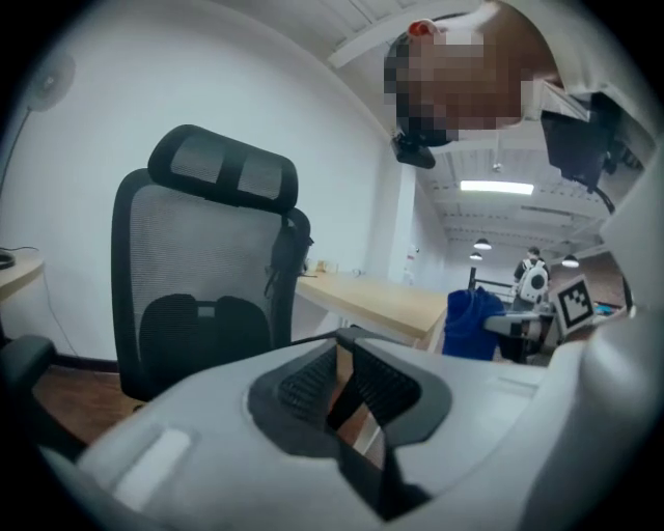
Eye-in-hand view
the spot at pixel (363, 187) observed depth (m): 1.42
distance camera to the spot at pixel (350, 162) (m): 1.25
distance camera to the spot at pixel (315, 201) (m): 1.09
